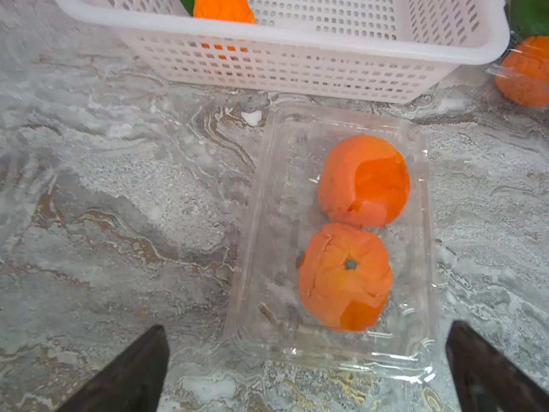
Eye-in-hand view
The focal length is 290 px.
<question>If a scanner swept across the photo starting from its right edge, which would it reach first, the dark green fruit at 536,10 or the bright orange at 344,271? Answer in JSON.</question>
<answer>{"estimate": "the dark green fruit"}</answer>
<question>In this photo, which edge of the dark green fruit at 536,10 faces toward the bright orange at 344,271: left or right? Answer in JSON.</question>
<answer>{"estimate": "left"}</answer>
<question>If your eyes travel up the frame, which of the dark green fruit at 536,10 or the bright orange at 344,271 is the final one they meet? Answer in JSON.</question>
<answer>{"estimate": "the dark green fruit"}</answer>
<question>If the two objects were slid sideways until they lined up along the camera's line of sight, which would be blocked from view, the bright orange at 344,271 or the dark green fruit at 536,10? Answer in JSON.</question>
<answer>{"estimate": "the dark green fruit"}</answer>
